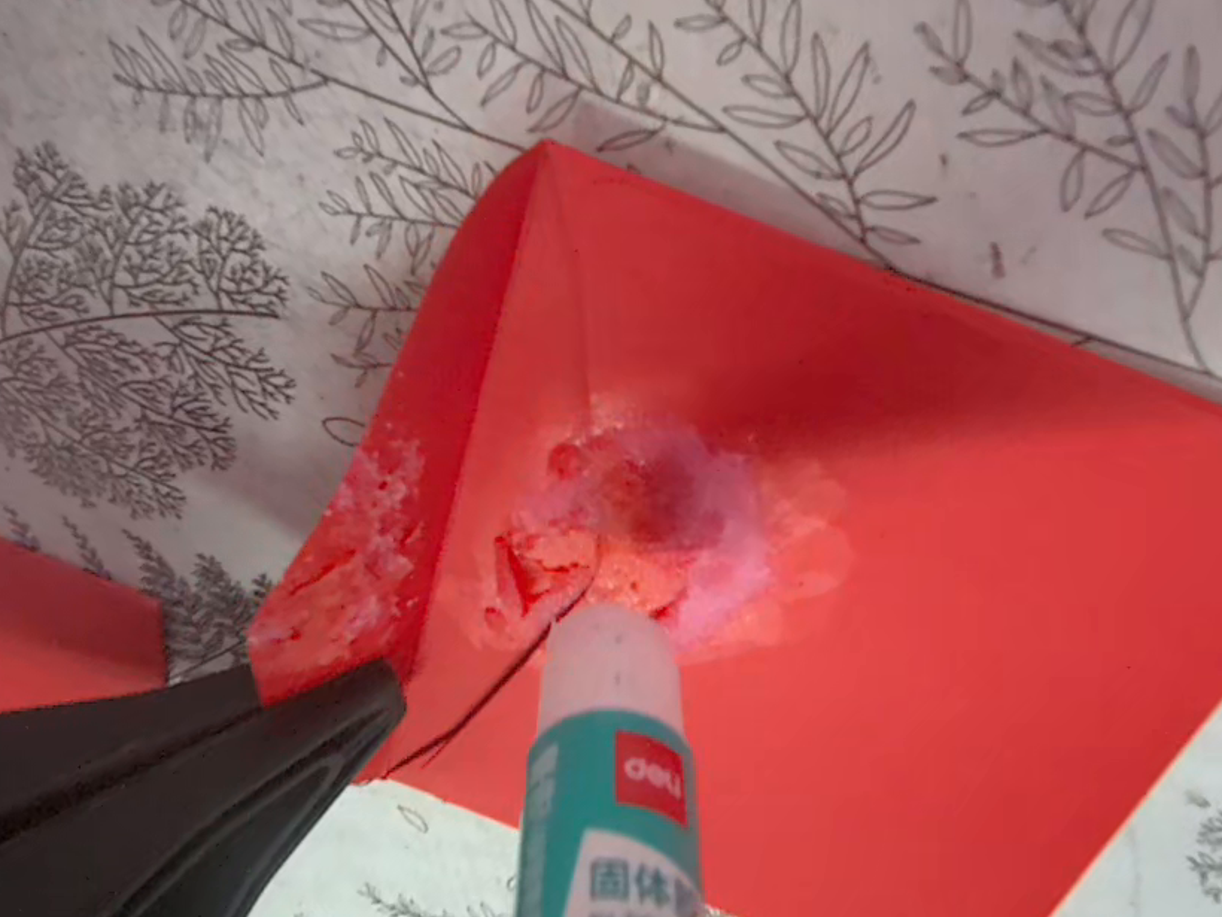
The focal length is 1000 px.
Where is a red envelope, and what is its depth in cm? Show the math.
Position in the image: (975, 671)
Edge pixels: (371, 423), (1188, 745)
Size in the image = √((1188 − 371)² + (745 − 423)²) = 878 px
True size ≈ 12.3 cm
Depth = focal length × true size / size in the image = 1000 × 12.3 / 878 = 14.0 cm
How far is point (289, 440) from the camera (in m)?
0.16
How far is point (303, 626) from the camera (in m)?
0.13
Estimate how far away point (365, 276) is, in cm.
14.1
